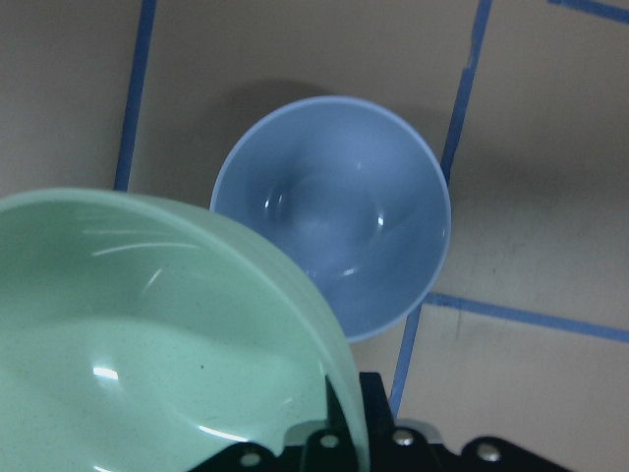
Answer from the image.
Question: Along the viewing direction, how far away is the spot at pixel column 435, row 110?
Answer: 34.7 centimeters

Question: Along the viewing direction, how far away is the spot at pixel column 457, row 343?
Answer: 37.5 centimeters

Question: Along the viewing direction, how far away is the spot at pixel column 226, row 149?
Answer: 34.1 centimeters

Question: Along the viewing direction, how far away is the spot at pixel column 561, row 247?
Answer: 36.9 centimeters

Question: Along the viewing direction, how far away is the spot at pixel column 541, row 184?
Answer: 36.0 centimeters

